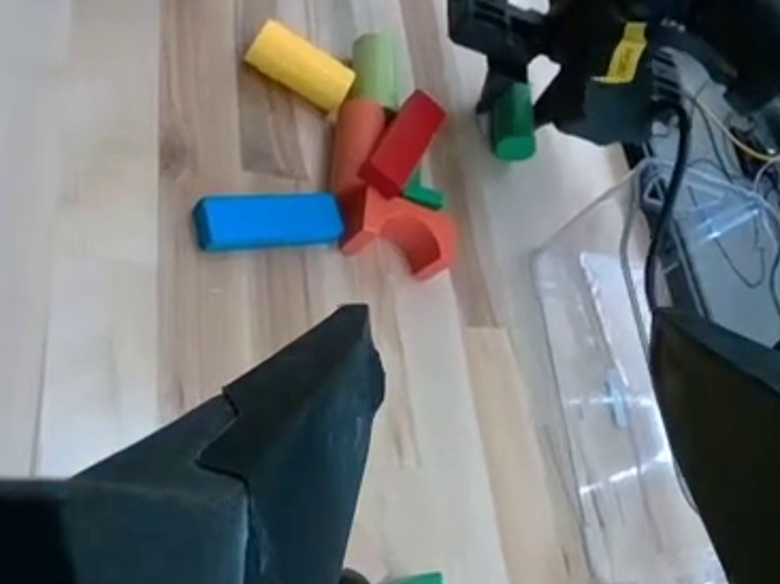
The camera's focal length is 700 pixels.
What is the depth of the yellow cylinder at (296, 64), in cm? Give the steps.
True size ≈ 5.8 cm
Edges: (256, 39), (344, 95)
Apparent size = √((344 − 256)² + (95 − 39)²) = 104 px
Depth = focal length × true size ÷ apparent size = 700 × 5.8 ÷ 104 = 39.0 cm
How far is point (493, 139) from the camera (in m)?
0.504
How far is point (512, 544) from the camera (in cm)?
37.3
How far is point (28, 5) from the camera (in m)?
0.343
